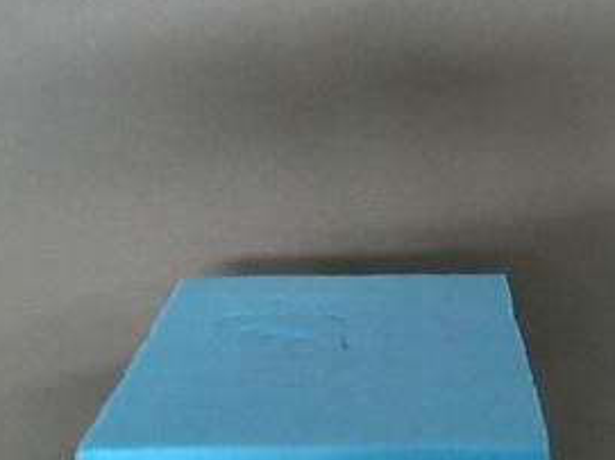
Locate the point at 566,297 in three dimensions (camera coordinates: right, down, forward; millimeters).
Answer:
(52, 14, 175)

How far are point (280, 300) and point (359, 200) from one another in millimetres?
26

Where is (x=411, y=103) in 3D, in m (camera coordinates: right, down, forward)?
(0.020, -0.024, 0.164)

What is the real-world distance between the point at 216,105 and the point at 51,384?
0.07 meters

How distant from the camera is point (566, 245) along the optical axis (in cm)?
17.1

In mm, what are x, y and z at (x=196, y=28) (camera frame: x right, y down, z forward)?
(-20, -38, 164)

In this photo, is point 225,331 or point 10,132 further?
point 10,132

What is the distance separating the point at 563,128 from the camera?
6.42 inches

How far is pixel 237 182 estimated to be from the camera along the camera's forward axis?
0.17 meters

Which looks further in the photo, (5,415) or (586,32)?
(5,415)

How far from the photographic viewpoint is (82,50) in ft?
0.55

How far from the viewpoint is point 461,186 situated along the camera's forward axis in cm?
16.9

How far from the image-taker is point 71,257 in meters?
0.18

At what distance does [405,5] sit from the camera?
158mm

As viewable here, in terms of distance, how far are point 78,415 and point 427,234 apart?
8.3 cm

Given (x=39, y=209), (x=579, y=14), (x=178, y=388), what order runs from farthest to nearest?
(x=39, y=209) → (x=579, y=14) → (x=178, y=388)

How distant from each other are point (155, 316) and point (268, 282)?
30 mm

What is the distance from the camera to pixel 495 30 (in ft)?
0.52

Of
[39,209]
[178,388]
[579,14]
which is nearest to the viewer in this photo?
[178,388]

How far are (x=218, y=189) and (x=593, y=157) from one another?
0.07 meters

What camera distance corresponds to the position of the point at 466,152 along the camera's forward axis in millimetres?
167

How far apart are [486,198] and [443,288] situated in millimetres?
21
